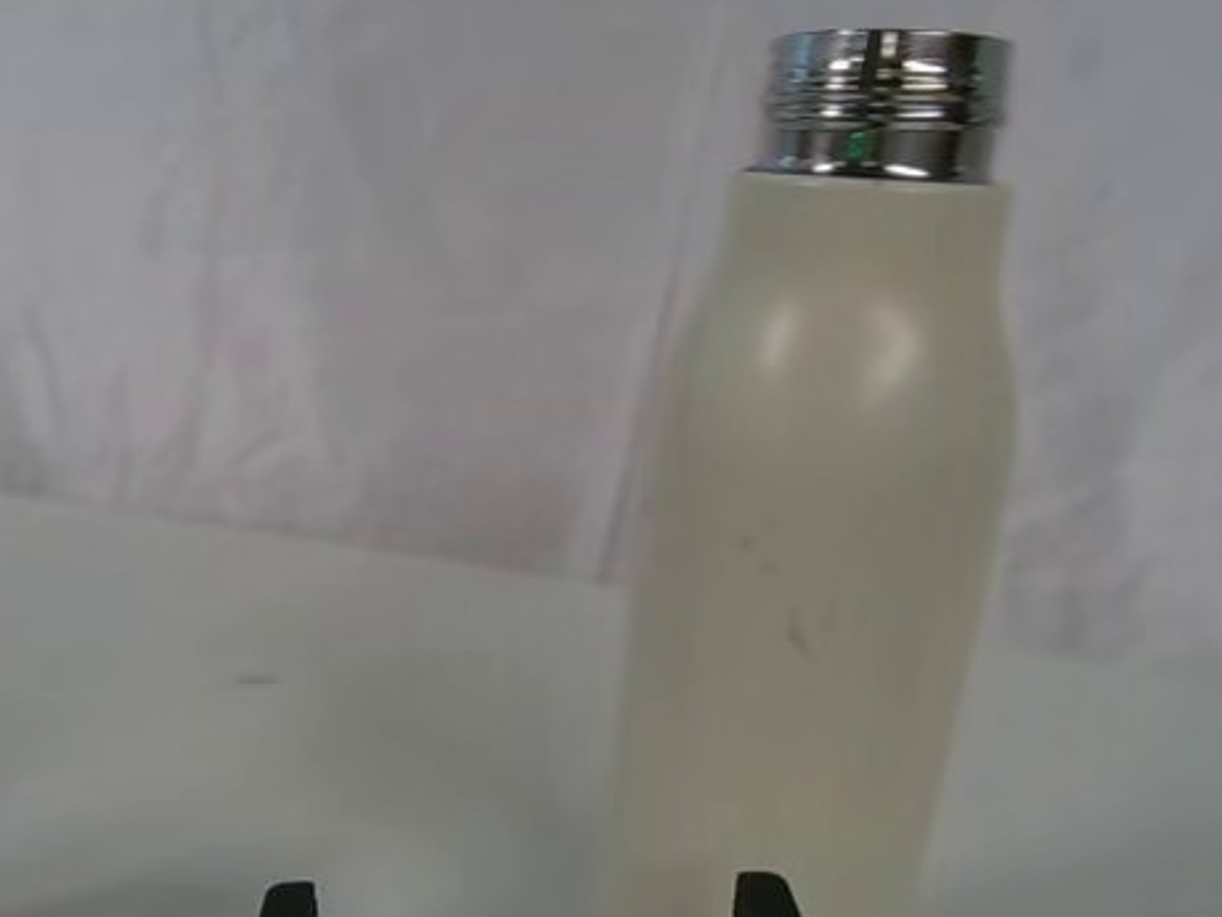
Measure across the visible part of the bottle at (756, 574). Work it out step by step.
True size ≈ 5.9 cm
Endpoints: (637, 554), (979, 613)
Size in pixels = √((979 - 637)² + (613 - 554)²) = 347 px
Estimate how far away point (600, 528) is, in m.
0.606
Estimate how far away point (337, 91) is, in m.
0.568
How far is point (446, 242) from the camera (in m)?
0.577
